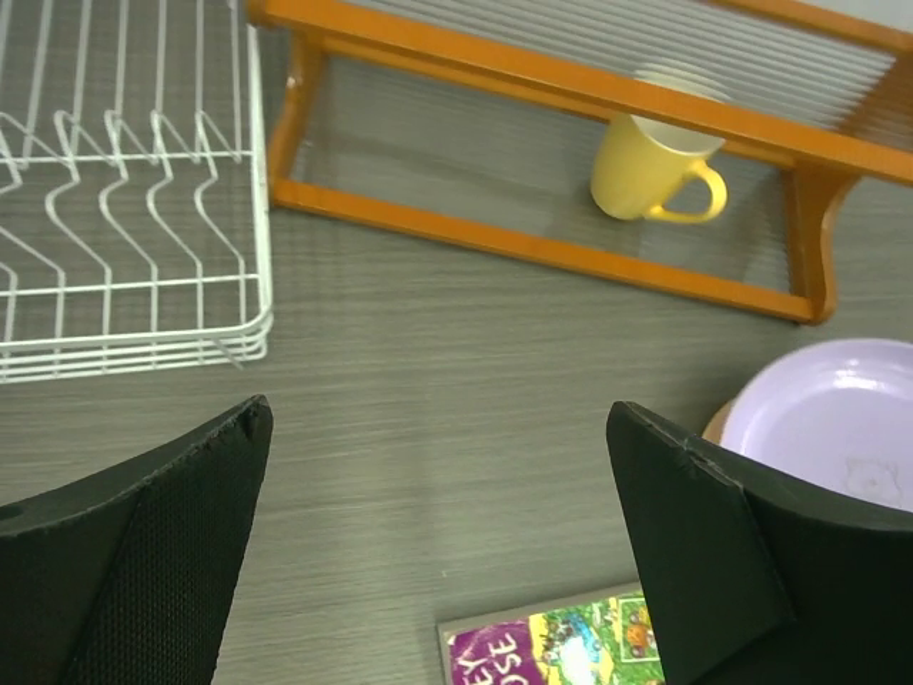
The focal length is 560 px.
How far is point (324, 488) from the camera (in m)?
0.384
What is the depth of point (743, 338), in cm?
48.7
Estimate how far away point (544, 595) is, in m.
0.385
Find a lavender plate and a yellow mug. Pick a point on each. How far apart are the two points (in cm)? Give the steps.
Lavender plate: pixel (825, 414), depth: about 39.5 cm
Yellow mug: pixel (648, 157), depth: about 40.4 cm
Offset across the image: about 22.3 cm
Depth offset = 40.4 - 39.5 = 0.9 cm
Distance = sqrt(offset across the image^2 + depth offset^2) = sqrt(22.3^2 + 0.9^2) = 22.3 cm
